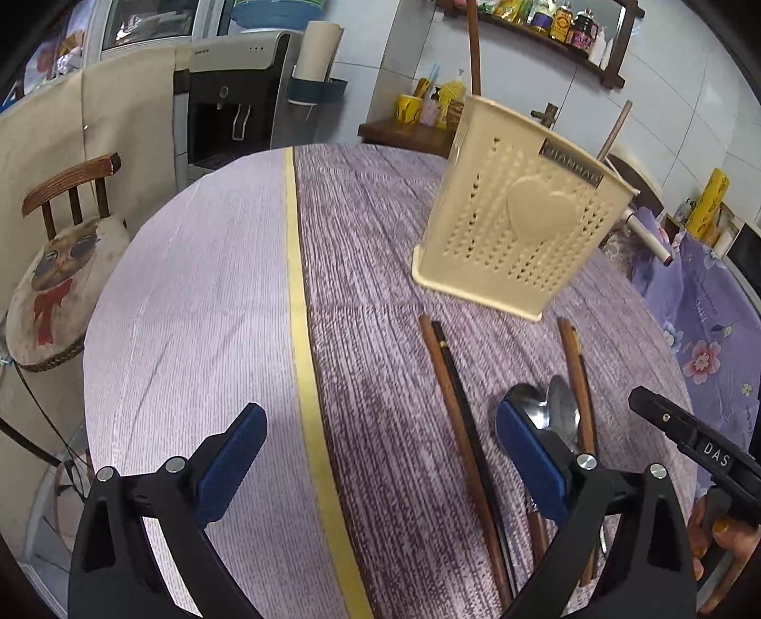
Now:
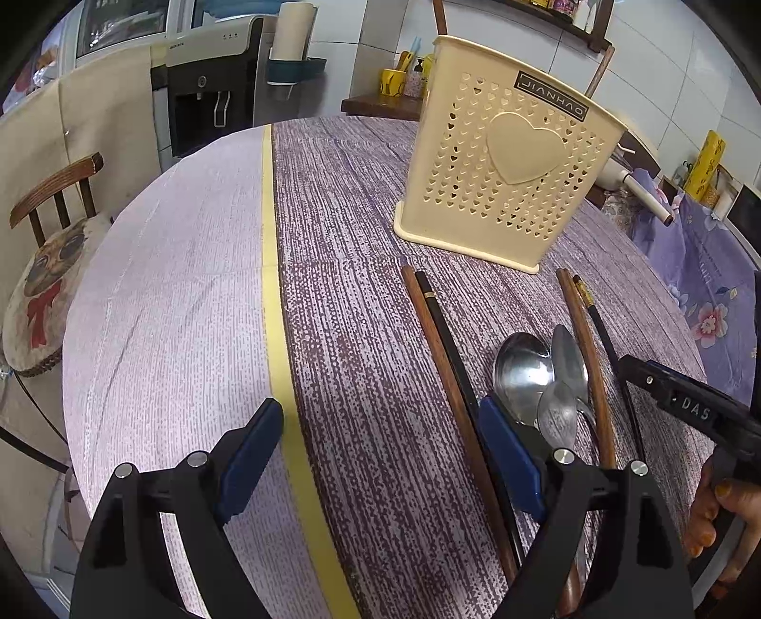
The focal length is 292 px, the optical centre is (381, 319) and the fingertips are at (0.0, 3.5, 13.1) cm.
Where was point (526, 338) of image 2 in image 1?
[526, 389]
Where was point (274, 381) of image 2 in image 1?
[304, 418]
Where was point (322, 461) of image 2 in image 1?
[348, 490]
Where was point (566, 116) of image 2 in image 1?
[582, 183]
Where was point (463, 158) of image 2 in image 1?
[484, 217]
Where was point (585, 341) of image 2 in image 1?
[578, 388]
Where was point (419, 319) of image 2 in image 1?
[433, 366]
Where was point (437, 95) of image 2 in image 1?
[466, 158]
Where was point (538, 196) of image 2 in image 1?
[547, 253]
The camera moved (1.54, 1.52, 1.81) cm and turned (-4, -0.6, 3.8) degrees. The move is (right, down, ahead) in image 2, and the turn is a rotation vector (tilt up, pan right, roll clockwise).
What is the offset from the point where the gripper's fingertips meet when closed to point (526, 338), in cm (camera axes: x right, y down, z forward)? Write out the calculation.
Same point in image 1: (526, 389)
Lens distortion: too large to triangulate
Depth ≈ 14.9 cm
Right of the camera ≈ 8.1 cm
Down from the camera ≈ 1.0 cm
Offset = (right, down, depth) - fingertips = (8.1, 1.0, 14.9) - (0.0, 3.5, 13.1) = (8.1, -2.5, 1.8) cm
Between the fingers? no
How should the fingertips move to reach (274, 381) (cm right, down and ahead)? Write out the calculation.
Same point in image 1: (304, 418)
Lens distortion: small
With the camera's turn undone = (304, 418) rotated by (4, 0.6, -3.8) degrees = (315, 400)
Disparity in x = 315 - 274 = 41 px
Pixels from centre = 315 - 381 = -66 px
Depth = (focal length × move right - pixels from centre × move ahead) / disparity = (292 × 1.54 - (-66) × 1.81) / 41 = (449.68 - (-119.46)) / 41 = 569.14 / 41 = 13.9 cm
Right of the camera ≈ -5.4 cm
Down from the camera ≈ 3.1 cm
Offset = (right, down, depth) - fingertips = (-5.4, 3.1, 13.9) - (0.0, 3.5, 13.1) = (-5.4, -0.4, 0.8) cm
Between the fingers? no
